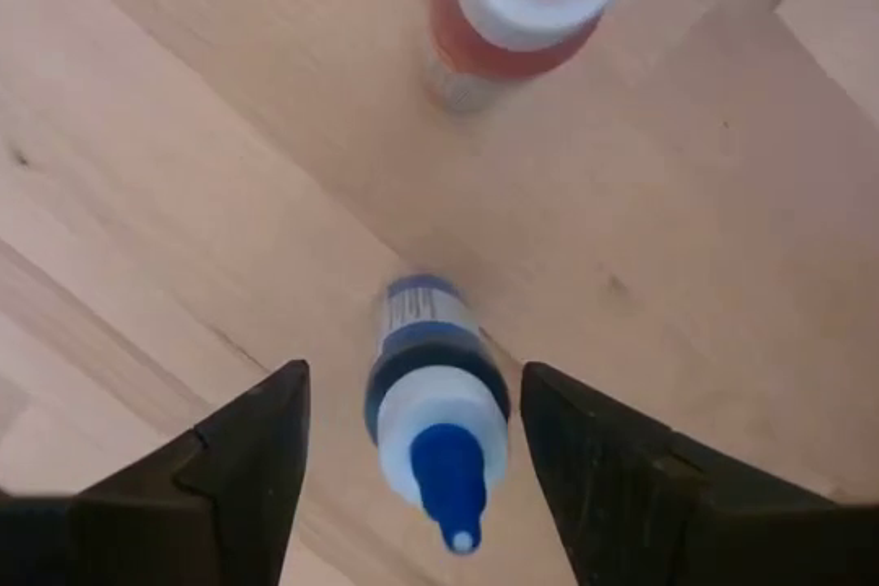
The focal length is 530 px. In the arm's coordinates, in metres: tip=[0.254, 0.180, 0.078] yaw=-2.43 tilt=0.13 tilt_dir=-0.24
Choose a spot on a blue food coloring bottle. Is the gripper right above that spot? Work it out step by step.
Blue food coloring bottle: at (433, 415)
Going straight down, the gripper lands at: (426, 384)
Error right in the picture ≈ 0.002 m
Error up in the picture ≈ -0.001 m
Picture right, in the arm's axes = (cos(yaw), sin(yaw)) = (cos(-2.43), sin(-2.43)) = (-0.757, -0.653)
Picture up, in the arm's axes = (-sin(yaw), cos(yaw)) = (0.653, -0.757)
Move = error right * picture right + error up * picture up = 0.002 * (-0.757, -0.653) + (-0.001) * (0.653, -0.757) = (-0.002, -0.001) m
Target = tip + move = (0.254, 0.180) + (-0.002, -0.001) = (0.252, 0.179) m
Length of the move = sqrt((-0.002)^2 + (-0.001)^2) = 0.002 m
Lined up (within 0.02 m)? 0.002 < 0.02, so yes
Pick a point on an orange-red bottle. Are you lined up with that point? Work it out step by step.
Orange-red bottle: at (510, 43)
Going straight down, the gripper lands at: (426, 384)
Error right in the picture ≈ 0.013 m
Error up in the picture ≈ 0.065 m
Picture right, in the arm's axes = (cos(yaw), sin(yaw)) = (cos(-2.43), sin(-2.43)) = (-0.757, -0.653)
Picture up, in the arm's axes = (-sin(yaw), cos(yaw)) = (0.653, -0.757)
Move = error right * picture right + error up * picture up = 0.013 * (-0.757, -0.653) + 0.065 * (0.653, -0.757) = (0.033, -0.058) m
Target = tip + move = (0.254, 0.180) + (0.033, -0.058) = (0.287, 0.122) m
Length of the move = sqrt(0.033^2 + (-0.058)^2) = 0.067 m
Lined up (within 0.02 m)? 0.067 >= 0.02, so no
